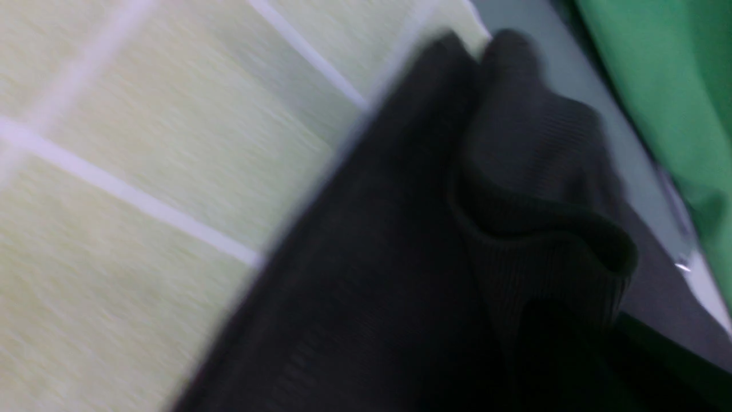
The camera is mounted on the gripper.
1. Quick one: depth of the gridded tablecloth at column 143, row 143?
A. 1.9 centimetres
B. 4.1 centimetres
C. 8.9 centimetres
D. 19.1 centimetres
C.
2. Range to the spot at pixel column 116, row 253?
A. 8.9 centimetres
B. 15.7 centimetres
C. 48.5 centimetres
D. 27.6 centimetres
A.
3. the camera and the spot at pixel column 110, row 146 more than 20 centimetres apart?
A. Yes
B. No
B.
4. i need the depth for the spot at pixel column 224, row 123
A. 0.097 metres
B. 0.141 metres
A.
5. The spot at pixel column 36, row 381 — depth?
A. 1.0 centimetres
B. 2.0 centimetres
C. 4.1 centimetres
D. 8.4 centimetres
D.
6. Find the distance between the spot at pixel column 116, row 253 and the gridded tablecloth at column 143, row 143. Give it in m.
0.019 metres
